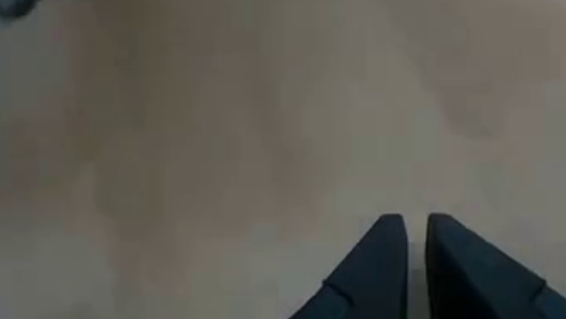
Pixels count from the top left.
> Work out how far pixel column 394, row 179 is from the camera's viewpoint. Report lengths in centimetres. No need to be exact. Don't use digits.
twelve centimetres
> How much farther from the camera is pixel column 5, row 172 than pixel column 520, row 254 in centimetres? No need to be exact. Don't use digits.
five centimetres
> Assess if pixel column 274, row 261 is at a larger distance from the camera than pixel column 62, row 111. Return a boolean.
false
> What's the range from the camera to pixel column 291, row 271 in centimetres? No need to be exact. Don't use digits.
twelve centimetres
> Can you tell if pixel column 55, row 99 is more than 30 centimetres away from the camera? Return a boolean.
false
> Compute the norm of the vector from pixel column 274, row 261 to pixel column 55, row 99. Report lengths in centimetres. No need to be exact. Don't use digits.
nine centimetres
